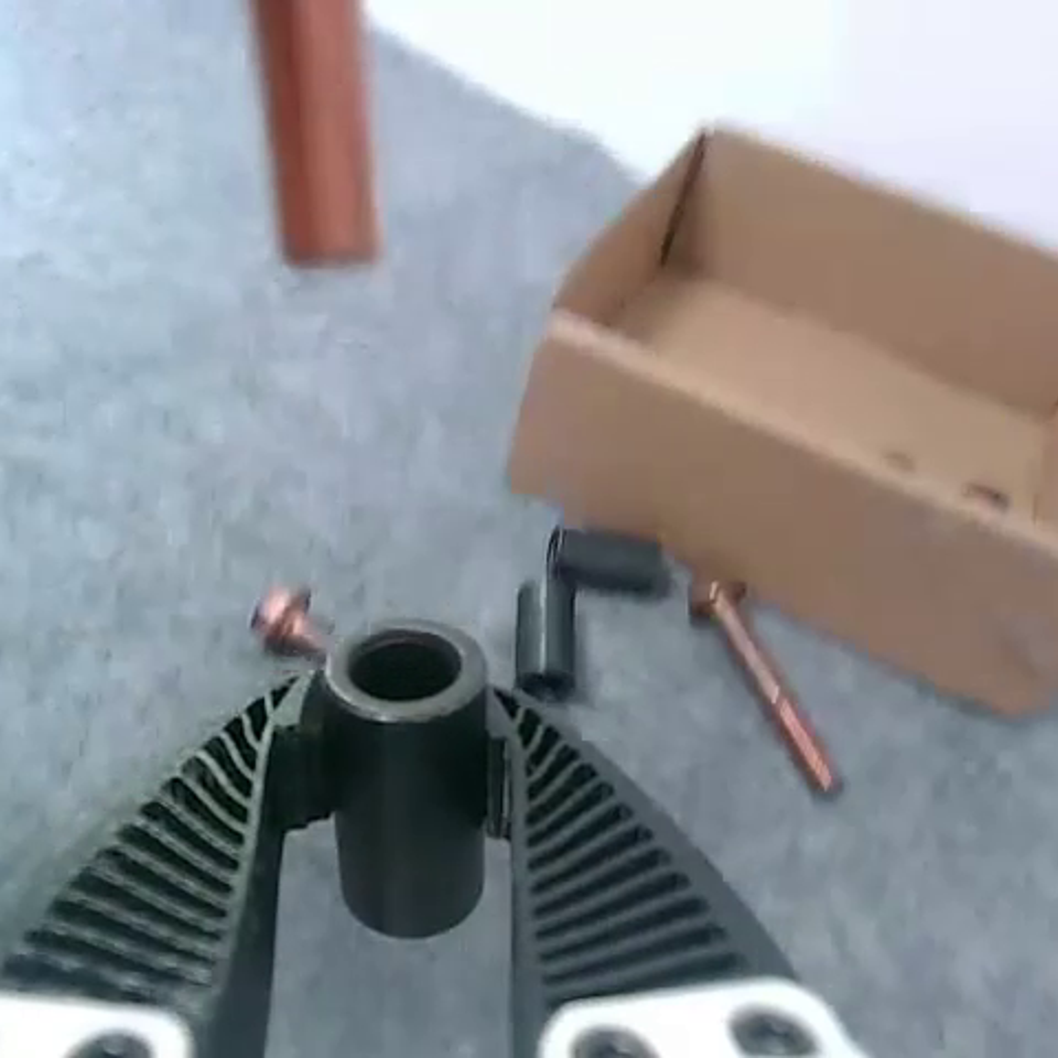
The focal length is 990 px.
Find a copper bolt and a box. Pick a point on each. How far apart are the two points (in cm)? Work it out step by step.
Copper bolt: pixel (713, 596), depth ≈ 31.7 cm
Box: pixel (865, 402), depth ≈ 42.2 cm
Offset in the image plane ≈ 11.8 cm
Depth offset = 42.2 − 31.7 = 10.5 cm
Straight-line distance = √(offset in the image plane² + depth offset²) = √(11.8² + 10.5²) = 15.8 cm
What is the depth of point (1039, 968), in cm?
26.6
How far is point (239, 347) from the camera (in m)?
0.375
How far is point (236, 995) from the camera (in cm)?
8.2
